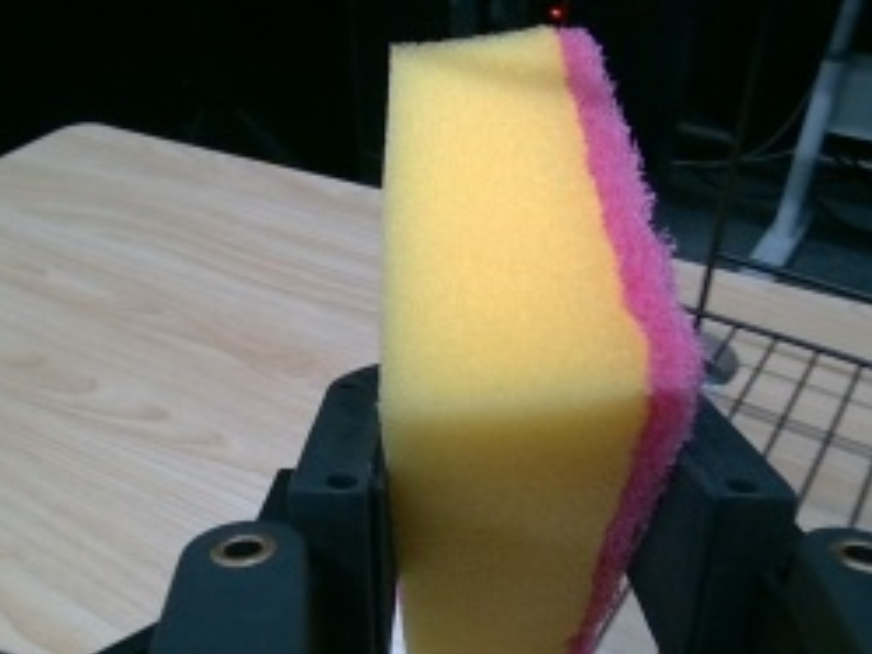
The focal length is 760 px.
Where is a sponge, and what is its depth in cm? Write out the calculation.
Location: (537, 337)
Edge pixels: (382, 400), (699, 367)
Size in pixels = sqrt((699 - 382)^2 + (400 - 367)^2) = 319 px
Actual size: about 3.0 cm
Distance from the camera = focal length * actual size / size in pixels = 760 * 3.0 / 319 = 7.1 cm
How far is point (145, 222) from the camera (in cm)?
51.1
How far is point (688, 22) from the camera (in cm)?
130.2
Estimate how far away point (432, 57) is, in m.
0.105
